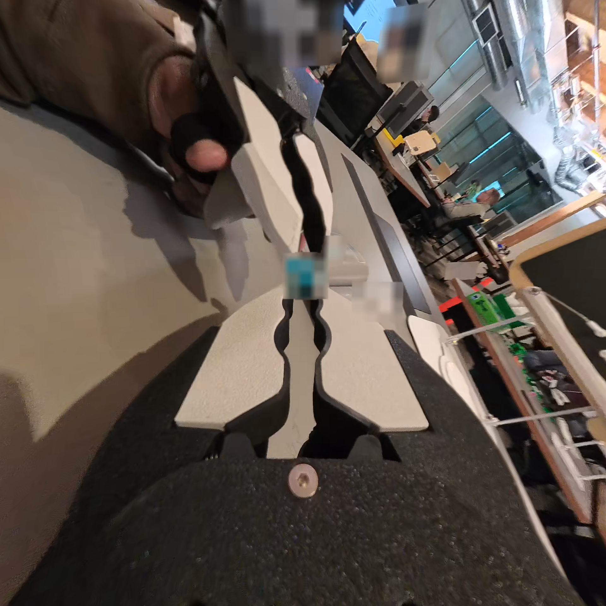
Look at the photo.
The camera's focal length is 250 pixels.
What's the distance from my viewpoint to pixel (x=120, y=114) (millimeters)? 171 millimeters
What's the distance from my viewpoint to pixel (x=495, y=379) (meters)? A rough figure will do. 1.52 meters
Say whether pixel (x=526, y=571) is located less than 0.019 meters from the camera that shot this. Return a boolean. false
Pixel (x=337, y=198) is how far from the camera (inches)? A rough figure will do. 19 inches
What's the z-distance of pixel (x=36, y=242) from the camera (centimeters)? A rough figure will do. 14 centimeters
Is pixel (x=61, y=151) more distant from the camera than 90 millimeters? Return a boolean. true
